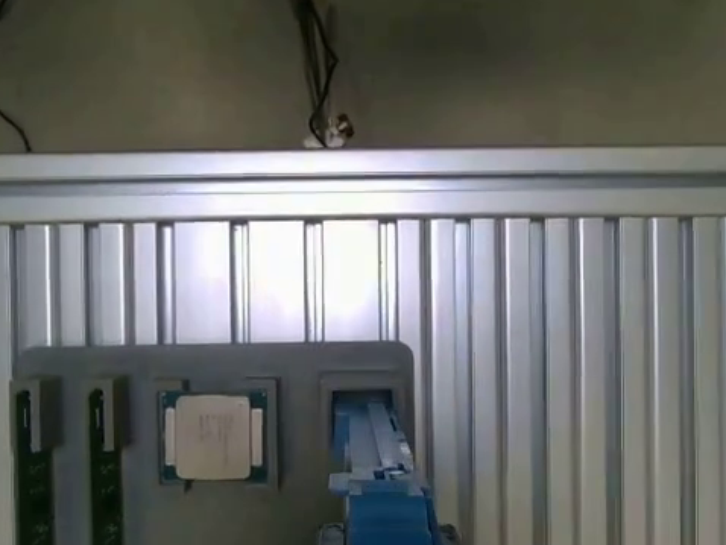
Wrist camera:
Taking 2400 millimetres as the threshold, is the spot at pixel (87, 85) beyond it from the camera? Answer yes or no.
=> no
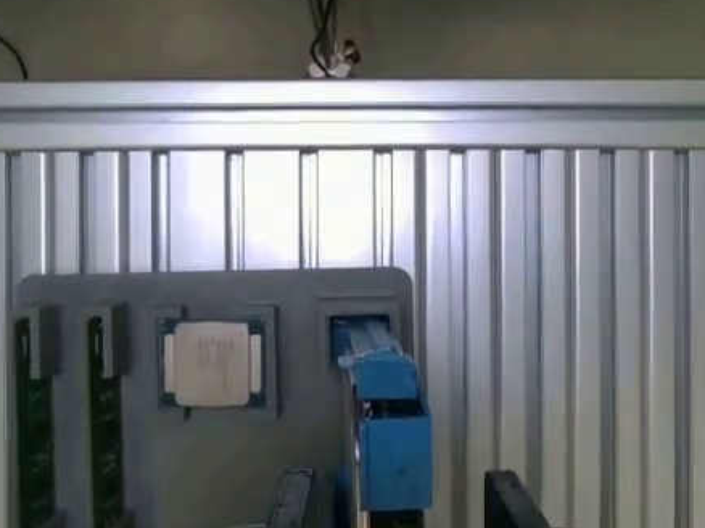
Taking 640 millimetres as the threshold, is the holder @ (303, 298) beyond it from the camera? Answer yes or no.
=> no
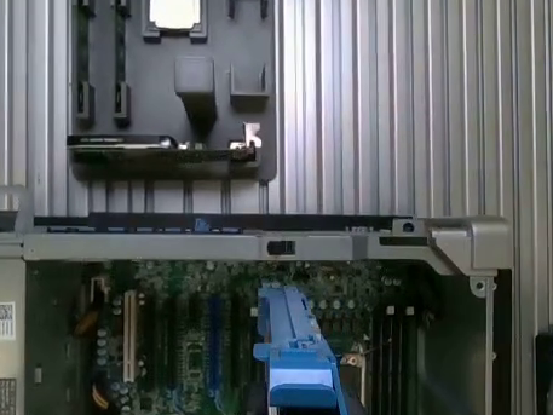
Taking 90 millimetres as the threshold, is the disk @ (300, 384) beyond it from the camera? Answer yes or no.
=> yes
